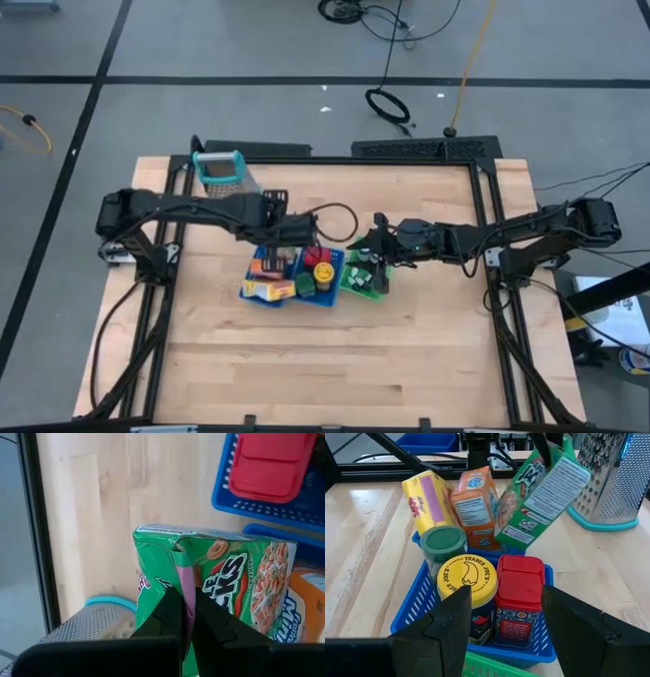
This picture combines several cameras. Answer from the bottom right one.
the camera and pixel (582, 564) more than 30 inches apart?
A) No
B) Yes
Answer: A) No
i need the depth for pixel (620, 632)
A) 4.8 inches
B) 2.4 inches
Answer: B) 2.4 inches
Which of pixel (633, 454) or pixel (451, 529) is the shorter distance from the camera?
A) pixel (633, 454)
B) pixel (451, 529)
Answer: B) pixel (451, 529)
